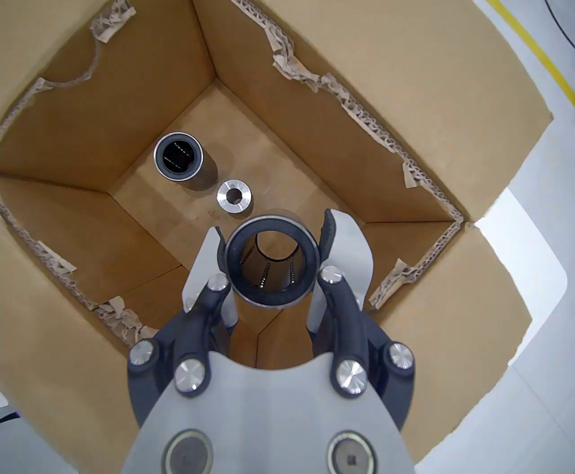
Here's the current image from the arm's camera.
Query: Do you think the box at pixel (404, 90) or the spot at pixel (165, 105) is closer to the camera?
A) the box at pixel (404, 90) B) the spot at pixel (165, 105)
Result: A
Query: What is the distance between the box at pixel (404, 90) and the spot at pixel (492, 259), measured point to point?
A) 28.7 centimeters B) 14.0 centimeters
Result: B
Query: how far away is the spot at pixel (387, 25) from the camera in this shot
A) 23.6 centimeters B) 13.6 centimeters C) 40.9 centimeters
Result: B
